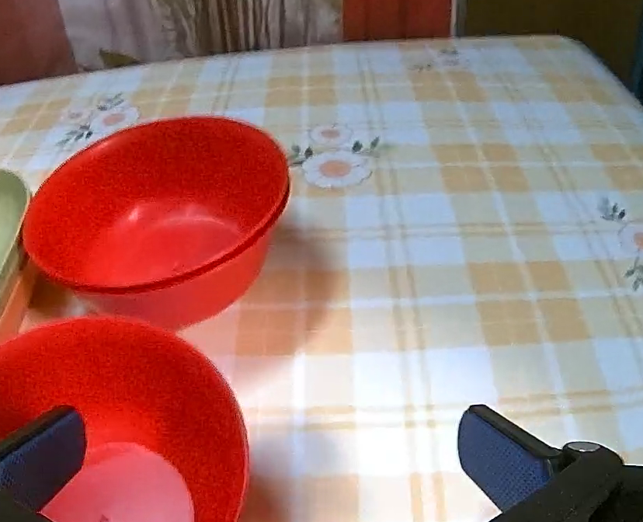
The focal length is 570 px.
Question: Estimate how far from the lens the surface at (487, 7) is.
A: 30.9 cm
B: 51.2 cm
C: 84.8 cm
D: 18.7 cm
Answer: B

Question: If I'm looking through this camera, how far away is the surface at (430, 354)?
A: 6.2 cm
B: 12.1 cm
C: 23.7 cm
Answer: C

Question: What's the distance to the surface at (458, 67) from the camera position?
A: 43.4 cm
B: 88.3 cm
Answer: A

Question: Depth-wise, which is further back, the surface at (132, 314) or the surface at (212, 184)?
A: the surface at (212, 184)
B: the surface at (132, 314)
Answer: A

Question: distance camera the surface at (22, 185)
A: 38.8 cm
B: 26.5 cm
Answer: B

